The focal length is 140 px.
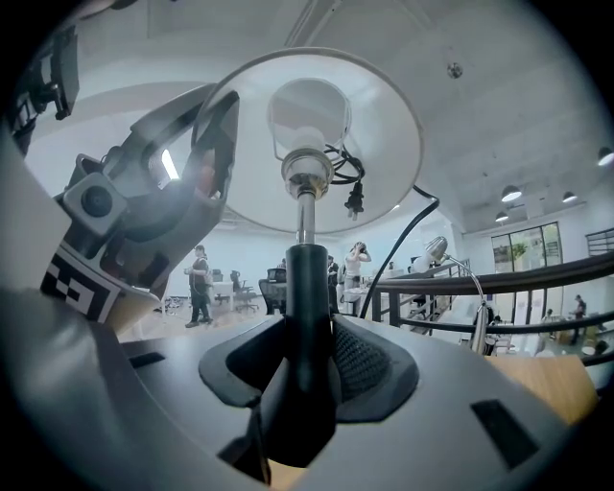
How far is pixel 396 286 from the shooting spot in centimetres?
75.5

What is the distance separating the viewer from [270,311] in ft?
5.662

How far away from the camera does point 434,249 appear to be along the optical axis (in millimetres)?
339

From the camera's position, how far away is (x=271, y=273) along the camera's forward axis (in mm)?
1764

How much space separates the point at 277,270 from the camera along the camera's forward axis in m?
1.749

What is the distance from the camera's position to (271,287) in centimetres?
174.3

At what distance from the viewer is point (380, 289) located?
2.842 feet

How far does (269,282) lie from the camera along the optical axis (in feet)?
5.754

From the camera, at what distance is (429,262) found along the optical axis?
0.356 meters
